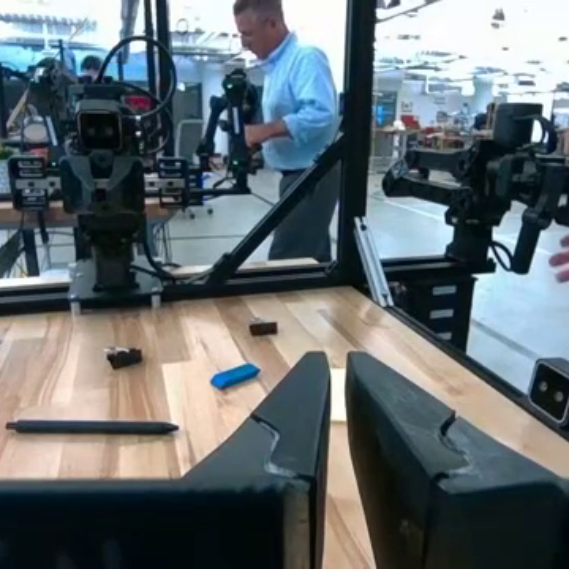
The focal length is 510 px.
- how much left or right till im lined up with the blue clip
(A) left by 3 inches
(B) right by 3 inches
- (A)
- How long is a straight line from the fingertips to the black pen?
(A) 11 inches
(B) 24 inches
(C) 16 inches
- (C)
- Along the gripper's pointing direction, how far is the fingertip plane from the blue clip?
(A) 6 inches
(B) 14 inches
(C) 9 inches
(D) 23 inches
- (B)
